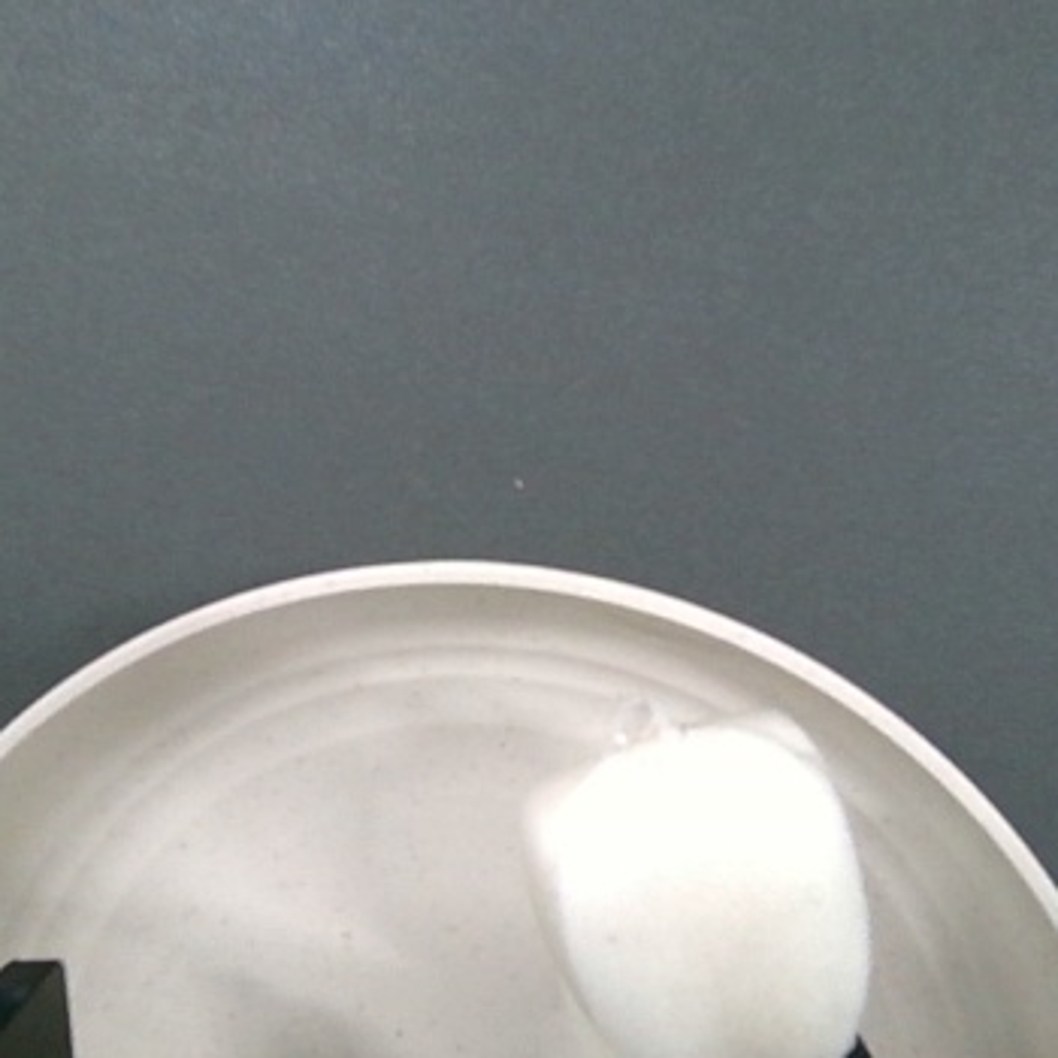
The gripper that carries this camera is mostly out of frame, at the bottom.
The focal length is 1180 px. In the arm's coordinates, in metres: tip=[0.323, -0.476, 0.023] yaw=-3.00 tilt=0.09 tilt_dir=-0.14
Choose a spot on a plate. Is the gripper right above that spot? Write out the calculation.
Plate: at (240, 820)
Where the gripper would land: (440, 963)
Gap right in the image ~ -0.032 m
Gap up in the image ~ 0.024 m
Image right, in the arm's axes = (cos(yaw), sin(yaw)) = (cos(-3.00), sin(-3.00)) = (-0.990, -0.141)
Image up, in the arm's axes = (-sin(yaw), cos(yaw)) = (0.141, -0.990)
Move = gap right * image right + gap up * image up = -0.032 * (-0.990, -0.141) + 0.024 * (0.141, -0.990) = (0.035, -0.019) m
Target = tip + move = (0.323, -0.476) + (0.035, -0.019) = (0.358, -0.495) m
Distance to move = sqrt(0.035**2 + (-0.019)**2) = 0.040 m
Lined up (within 0.02 m)? 0.040 >= 0.02, so no
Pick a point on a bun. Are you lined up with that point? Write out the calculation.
Bun: at (702, 914)
Where the gripper would land: (440, 963)
Gap right in the image ~ 0.038 m
Gap up in the image ~ 0.025 m
Image right, in the arm's axes = (cos(yaw), sin(yaw)) = (cos(-3.00), sin(-3.00)) = (-0.990, -0.141)
Image up, in the arm's axes = (-sin(yaw), cos(yaw)) = (0.141, -0.990)
Move = gap right * image right + gap up * image up = 0.038 * (-0.990, -0.141) + 0.025 * (0.141, -0.990) = (-0.034, -0.030) m
Target = tip + move = (0.323, -0.476) + (-0.034, -0.030) = (0.289, -0.506) m
Distance to move = sqrt((-0.034)**2 + (-0.030)**2) = 0.045 m
Lined up (within 0.02 m)? 0.045 >= 0.02, so no
